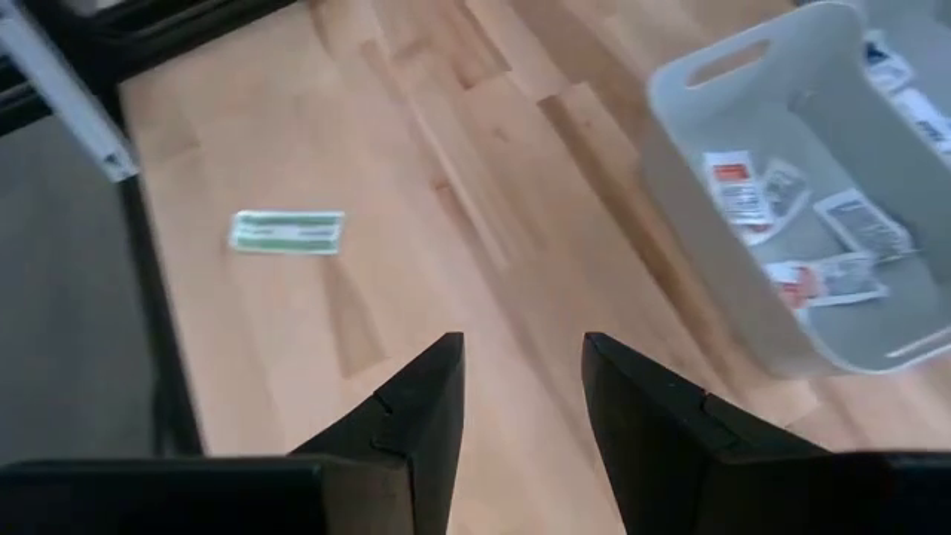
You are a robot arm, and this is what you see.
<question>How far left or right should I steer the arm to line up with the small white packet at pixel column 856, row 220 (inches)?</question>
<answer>9.0 right</answer>
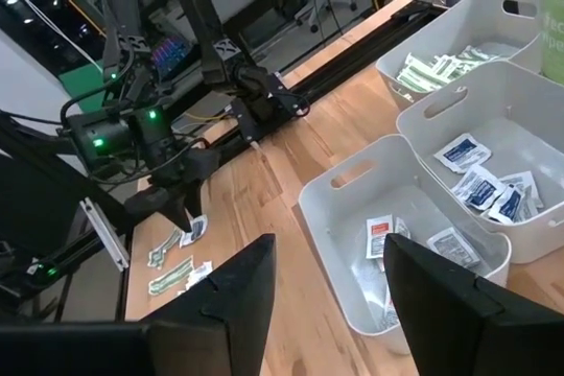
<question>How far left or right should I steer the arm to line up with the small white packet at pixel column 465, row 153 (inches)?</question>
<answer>7.3 right</answer>
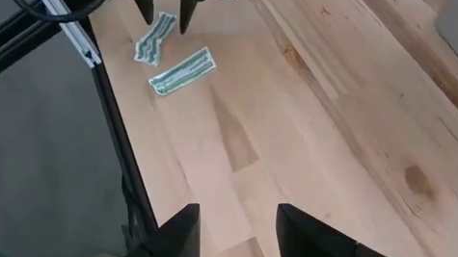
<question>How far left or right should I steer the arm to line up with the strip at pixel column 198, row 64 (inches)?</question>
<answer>1.2 left</answer>
